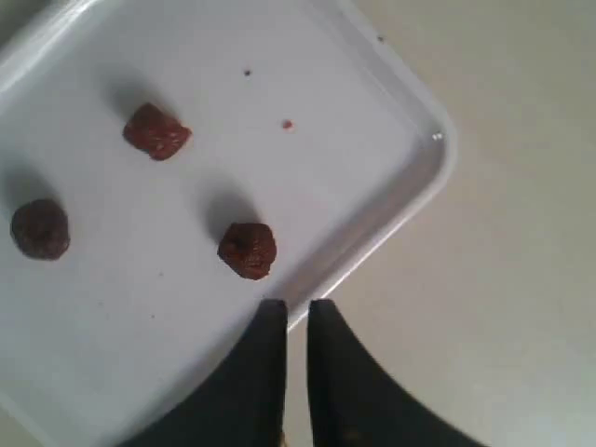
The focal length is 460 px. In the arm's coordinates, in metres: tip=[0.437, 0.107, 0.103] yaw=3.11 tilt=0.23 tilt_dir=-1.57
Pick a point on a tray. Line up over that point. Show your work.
Tray: at (115, 328)
Where the gripper would land: (293, 237)
Error right in the image ≈ -0.093 m
Error up in the image ≈ -0.049 m
Image right, in the arm's axes = (cos(yaw), sin(yaw)) = (cos(3.11), sin(3.11)) = (-1.000, 0.032)
Image up, in the arm's axes = (-sin(yaw), cos(yaw)) = (-0.032, -1.000)
Move = error right × image right + error up × image up = -0.093 × (-1.000, 0.032) + (-0.049) × (-0.032, -1.000) = (0.095, 0.046) m
Target = tip + move = (0.437, 0.107) + (0.095, 0.046) = (0.532, 0.153) m
Distance to move = √(0.095² + 0.046²) = 0.106 m
Lined up already (within 0.02 m)? 0.106 ≥ 0.02, so no
